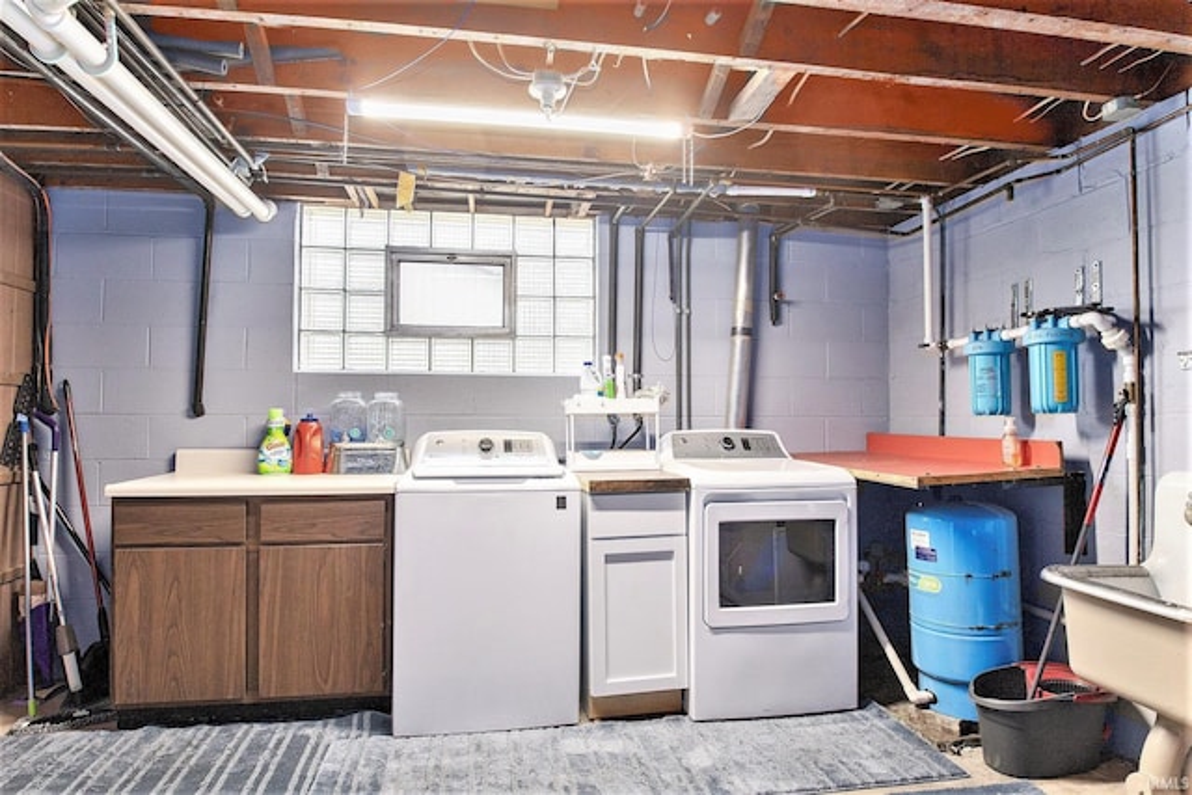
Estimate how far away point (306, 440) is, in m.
3.240
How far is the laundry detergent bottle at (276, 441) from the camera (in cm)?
322.3
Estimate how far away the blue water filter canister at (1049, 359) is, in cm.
258.0
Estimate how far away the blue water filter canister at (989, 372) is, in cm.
288.3
